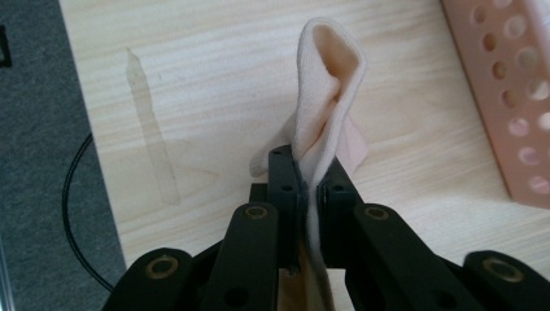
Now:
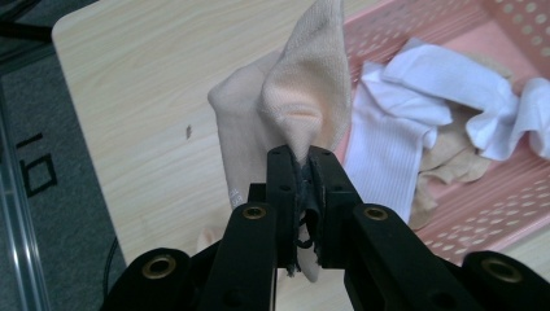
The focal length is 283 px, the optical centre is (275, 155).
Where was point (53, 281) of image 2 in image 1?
[1, 181]
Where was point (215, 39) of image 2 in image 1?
out of view
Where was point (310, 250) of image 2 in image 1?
on the gripper
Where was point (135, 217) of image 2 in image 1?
[118, 48]
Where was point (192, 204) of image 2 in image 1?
[229, 44]
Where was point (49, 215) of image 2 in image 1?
out of view
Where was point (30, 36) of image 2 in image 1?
out of view
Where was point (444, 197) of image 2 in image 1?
out of view
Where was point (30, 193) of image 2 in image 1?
out of view
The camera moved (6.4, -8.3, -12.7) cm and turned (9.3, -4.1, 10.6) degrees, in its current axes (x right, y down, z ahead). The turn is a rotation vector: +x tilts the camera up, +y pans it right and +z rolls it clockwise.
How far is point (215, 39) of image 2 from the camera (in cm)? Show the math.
In image 1: out of view, so can't triangulate
Depth by eye ≈ 33.9 cm
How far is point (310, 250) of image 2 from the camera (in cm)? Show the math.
In image 1: it moves with the camera, so can't triangulate
Depth by eye ≈ 9.1 cm
